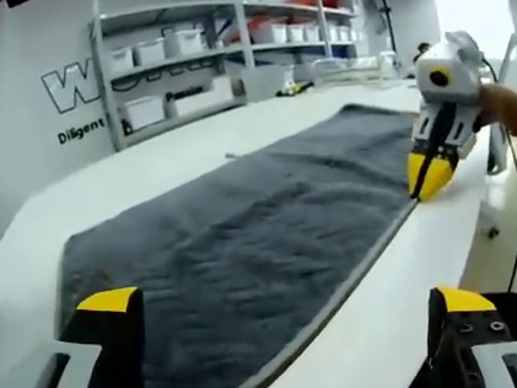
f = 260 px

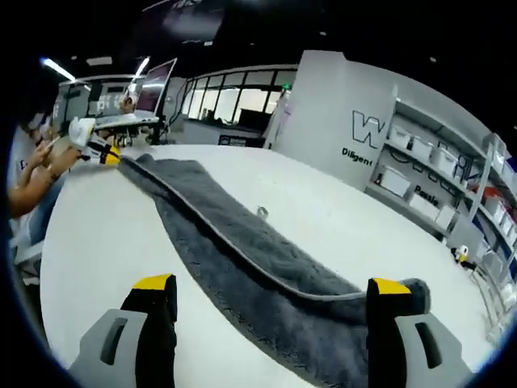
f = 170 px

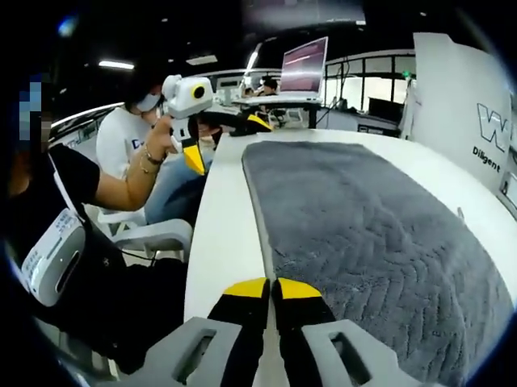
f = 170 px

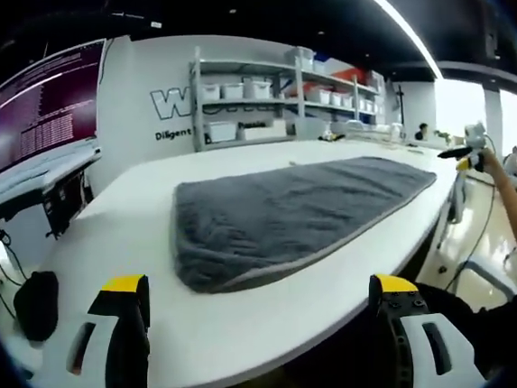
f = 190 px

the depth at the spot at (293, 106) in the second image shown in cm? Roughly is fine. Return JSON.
{"answer_cm": 250}
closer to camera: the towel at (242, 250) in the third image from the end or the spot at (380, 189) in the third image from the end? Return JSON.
{"answer": "towel at (242, 250) in the third image from the end"}
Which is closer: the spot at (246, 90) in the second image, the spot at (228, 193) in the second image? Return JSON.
{"answer": "spot at (228, 193) in the second image"}
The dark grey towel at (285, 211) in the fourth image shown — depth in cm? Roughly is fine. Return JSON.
{"answer_cm": 27}
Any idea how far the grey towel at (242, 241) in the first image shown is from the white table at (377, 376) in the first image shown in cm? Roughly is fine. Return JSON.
{"answer_cm": 17}
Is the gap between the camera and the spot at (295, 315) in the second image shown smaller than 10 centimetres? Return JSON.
{"answer": false}
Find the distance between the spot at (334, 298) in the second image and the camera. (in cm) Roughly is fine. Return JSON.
{"answer_cm": 16}
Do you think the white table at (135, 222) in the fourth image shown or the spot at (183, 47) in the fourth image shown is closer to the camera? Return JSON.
{"answer": "white table at (135, 222) in the fourth image shown"}
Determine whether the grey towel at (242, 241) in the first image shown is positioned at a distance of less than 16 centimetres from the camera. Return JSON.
{"answer": false}
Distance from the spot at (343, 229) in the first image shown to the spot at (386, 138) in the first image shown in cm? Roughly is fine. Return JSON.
{"answer_cm": 27}
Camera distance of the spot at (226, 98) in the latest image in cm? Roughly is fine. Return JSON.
{"answer_cm": 222}
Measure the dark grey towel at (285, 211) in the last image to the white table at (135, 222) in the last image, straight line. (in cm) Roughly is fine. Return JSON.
{"answer_cm": 24}
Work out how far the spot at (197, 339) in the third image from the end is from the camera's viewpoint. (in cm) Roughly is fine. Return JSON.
{"answer_cm": 11}
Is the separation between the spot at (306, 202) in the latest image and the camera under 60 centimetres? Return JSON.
{"answer": true}
